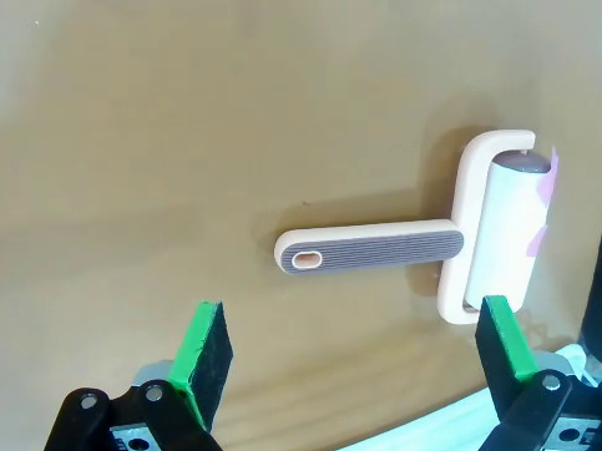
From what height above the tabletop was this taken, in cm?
22.3 centimetres
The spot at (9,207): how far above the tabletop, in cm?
0.0 centimetres
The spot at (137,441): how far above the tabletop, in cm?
14.9 centimetres
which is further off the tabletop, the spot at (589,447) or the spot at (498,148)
the spot at (589,447)
